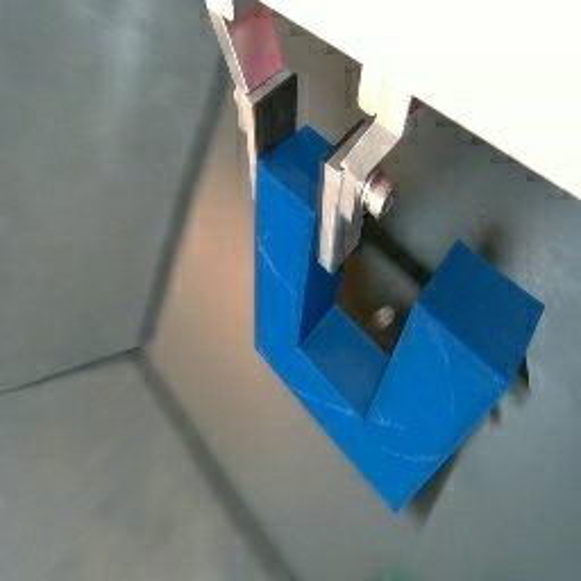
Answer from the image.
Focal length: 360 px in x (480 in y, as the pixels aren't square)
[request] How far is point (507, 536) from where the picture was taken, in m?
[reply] The camera is separated from point (507, 536) by 0.212 m.
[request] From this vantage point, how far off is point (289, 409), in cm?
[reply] From the lens, point (289, 409) is about 29.0 cm away.
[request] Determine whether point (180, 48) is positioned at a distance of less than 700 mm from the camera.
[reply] Yes.
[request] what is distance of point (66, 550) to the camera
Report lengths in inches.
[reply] Along the camera's viewing axis, point (66, 550) is 12.5 in out.
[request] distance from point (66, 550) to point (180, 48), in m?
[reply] The actual distance between point (66, 550) and point (180, 48) is close to 0.343 m.
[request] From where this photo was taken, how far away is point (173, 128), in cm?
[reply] From the lens, point (173, 128) is about 30.0 cm away.
